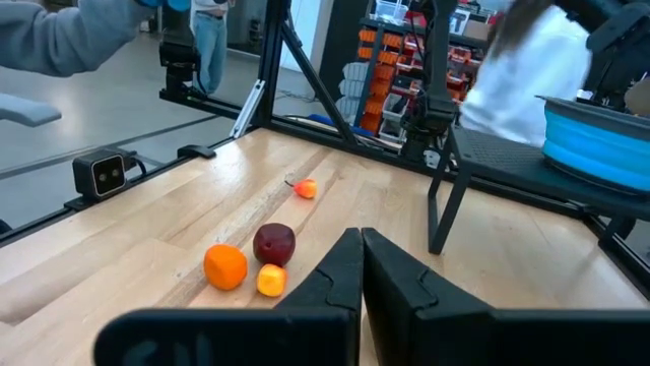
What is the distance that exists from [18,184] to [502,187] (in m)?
2.483

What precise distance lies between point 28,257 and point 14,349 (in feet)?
0.371

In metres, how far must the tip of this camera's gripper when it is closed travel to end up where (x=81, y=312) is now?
0.283

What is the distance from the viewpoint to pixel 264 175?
0.598 m

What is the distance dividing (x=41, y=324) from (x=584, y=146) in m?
0.597

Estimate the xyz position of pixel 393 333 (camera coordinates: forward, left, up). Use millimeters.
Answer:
(69, -14, -31)

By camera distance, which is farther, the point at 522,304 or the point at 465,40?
the point at 465,40

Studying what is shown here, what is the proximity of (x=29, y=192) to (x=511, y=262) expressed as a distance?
7.849 ft

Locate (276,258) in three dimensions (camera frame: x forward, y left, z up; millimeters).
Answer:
(356, 55, -78)

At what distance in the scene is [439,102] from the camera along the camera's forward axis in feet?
2.242

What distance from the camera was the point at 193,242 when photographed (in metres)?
0.387

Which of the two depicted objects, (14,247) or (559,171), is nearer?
(14,247)

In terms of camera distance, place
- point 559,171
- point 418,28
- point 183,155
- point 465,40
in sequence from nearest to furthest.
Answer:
point 559,171 < point 183,155 < point 418,28 < point 465,40

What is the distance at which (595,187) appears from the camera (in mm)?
405

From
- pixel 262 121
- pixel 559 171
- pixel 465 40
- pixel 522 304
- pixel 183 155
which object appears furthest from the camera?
pixel 465 40

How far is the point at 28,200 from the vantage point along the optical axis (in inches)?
70.22

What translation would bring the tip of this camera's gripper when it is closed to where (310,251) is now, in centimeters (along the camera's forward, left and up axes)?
(30.8, 3.3, -6.4)

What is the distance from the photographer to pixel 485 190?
2.453ft

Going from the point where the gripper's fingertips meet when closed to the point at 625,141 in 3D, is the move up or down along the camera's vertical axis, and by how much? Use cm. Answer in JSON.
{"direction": "up", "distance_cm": 7.0}

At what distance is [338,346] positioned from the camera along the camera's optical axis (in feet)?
0.117

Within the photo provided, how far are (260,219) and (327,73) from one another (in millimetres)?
4047

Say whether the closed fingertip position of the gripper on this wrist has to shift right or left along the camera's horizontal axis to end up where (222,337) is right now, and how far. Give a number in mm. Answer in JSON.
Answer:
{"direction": "left", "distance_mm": 22}

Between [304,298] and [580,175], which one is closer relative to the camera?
[304,298]

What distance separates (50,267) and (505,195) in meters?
0.791

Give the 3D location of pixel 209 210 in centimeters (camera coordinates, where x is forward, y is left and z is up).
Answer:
(45.6, 16.4, -3.4)

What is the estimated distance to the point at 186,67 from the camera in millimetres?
887

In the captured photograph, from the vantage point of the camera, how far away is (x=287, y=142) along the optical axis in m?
0.791
